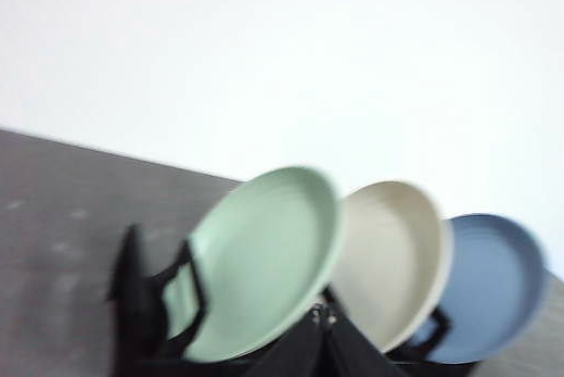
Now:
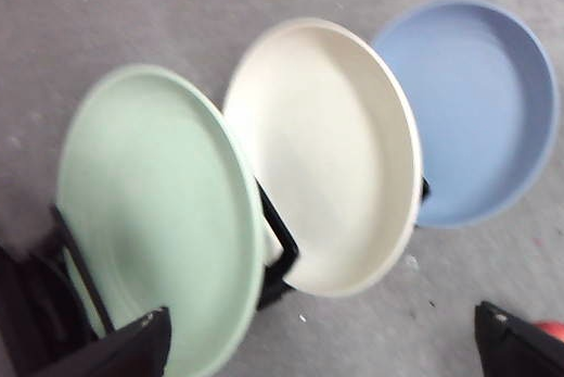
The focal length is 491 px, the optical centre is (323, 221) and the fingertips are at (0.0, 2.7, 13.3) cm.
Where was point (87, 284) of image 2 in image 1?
[195, 282]
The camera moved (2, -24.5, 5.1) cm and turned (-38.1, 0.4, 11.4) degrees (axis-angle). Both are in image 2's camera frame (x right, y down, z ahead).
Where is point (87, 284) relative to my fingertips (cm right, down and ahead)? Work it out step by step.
Match in image 1: (195, 282)
Lens distortion: small
Without the rotation = (195, 282) rotated by (38.1, -0.4, -11.4) degrees = (154, -41)
Disparity in y = -41 − 284 = -325 px
Pixels from centre = -41 − 221 = -262 px
Depth = (focal length × move down − pixels from centre × move ahead) ÷ disparity = (491 × (-24.5) − (-262) × 5.1) ÷ (-325) = (-12029.5 − (-1336.2)) ÷ (-325) = -10693.3 ÷ (-325) = 32.9 cm
Right of the camera = (x − centre x) × depth ÷ focal length = (87 − 323) × 32.9 ÷ 491 = -15.8 cm
Down from the camera = (y − centre y) × depth ÷ focal length = (284 − 221) × 32.9 ÷ 491 = 4.2 cm
Offset = (right, down, depth) − fingertips = (-15.8, 4.2, 32.9) − (0.0, 2.7, 13.3) = (-15.8, 1.5, 19.6) cm
If I closed now, would that point be between the fingertips? no
